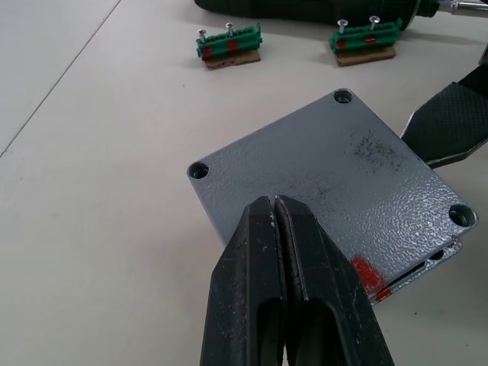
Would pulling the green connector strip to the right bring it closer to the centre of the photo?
no
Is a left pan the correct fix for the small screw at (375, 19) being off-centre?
no
